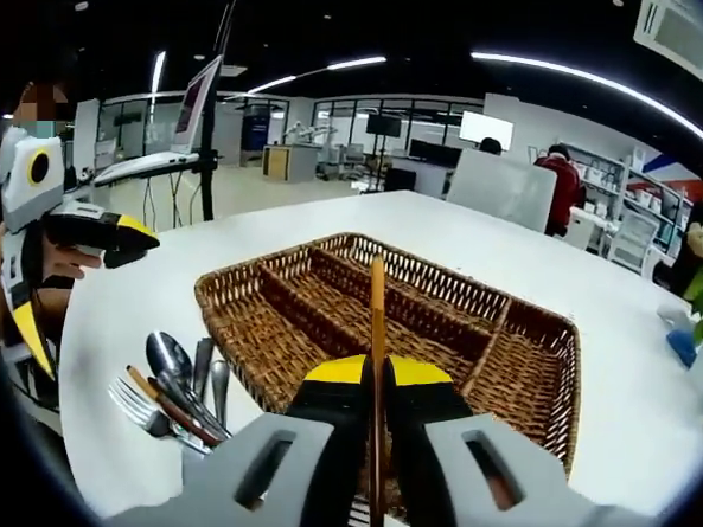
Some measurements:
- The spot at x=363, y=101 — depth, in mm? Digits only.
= 5010
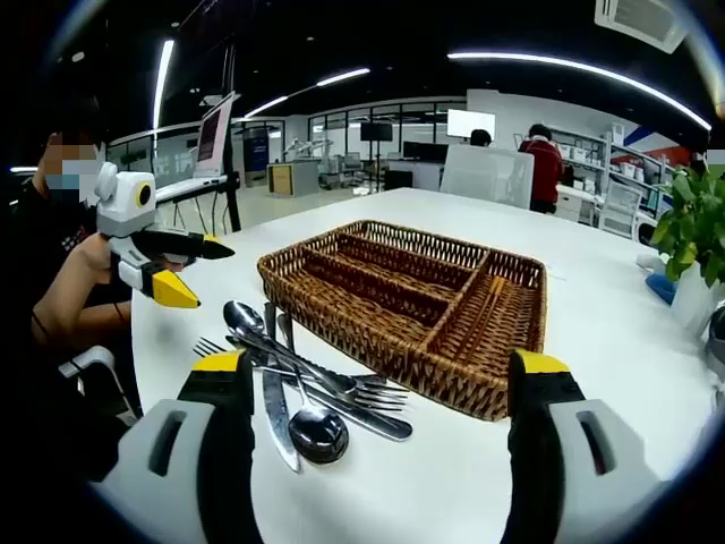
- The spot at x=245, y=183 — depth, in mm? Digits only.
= 5264
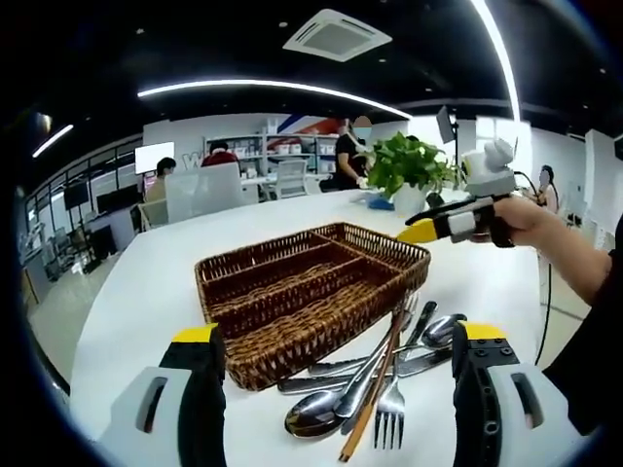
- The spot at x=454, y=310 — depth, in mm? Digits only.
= 256
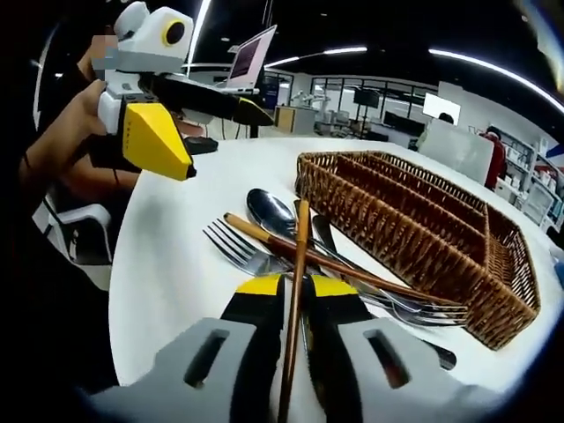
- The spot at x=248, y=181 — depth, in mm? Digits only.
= 271
